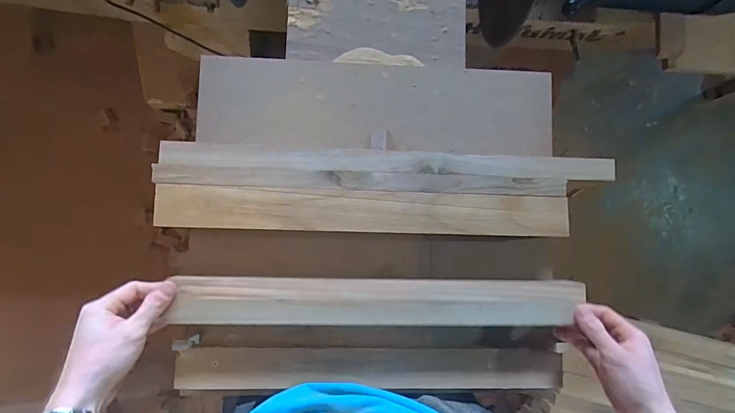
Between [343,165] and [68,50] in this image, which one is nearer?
[343,165]

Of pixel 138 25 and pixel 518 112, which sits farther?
pixel 138 25

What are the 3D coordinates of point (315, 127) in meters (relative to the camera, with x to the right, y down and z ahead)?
(-0.065, -0.099, 0.528)

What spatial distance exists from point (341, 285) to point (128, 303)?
0.228m

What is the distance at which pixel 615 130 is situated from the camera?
1498mm

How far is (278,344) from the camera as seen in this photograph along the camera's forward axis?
1.635ft

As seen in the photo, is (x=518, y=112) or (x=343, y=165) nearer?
(x=343, y=165)

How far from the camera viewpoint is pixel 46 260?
1496 millimetres

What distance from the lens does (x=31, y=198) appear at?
1.431m

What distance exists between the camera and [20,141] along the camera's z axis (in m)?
1.365

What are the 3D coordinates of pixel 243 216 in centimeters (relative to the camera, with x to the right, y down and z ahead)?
(-13.7, 1.1, 46.5)

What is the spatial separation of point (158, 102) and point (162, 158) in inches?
33.98

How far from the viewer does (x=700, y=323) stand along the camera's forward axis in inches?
52.08

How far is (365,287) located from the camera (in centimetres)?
48.8

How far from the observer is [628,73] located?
4.643 feet

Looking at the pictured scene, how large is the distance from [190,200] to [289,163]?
0.375 ft

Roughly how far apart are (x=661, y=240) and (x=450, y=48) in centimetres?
123.7

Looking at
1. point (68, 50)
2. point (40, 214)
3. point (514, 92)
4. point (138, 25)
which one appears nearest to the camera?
point (514, 92)

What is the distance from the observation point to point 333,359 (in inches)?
19.70

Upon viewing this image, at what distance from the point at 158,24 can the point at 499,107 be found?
37.25 inches

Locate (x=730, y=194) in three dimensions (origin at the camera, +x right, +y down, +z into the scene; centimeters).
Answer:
(124.5, -4.0, 143.8)

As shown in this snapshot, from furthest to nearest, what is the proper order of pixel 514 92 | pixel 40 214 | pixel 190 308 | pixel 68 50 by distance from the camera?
pixel 40 214 > pixel 68 50 > pixel 514 92 > pixel 190 308

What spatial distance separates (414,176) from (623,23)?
0.771m
